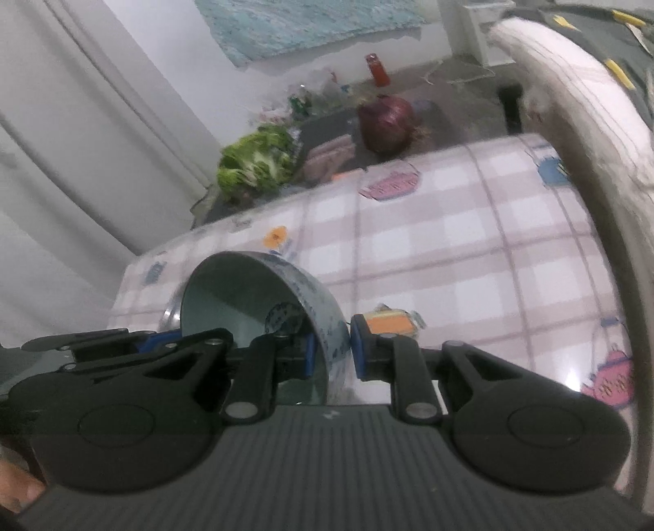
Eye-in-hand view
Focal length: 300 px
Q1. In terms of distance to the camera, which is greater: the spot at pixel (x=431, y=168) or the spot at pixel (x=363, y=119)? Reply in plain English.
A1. Probably the spot at pixel (x=363, y=119).

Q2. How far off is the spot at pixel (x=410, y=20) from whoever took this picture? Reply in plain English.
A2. Depth: 1.312 meters.

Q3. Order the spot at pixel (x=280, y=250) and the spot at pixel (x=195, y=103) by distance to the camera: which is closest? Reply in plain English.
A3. That's the spot at pixel (x=280, y=250).

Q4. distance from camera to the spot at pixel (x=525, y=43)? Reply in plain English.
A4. Roughly 0.307 meters from the viewpoint.

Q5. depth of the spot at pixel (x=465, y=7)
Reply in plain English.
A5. Close to 1.040 meters.

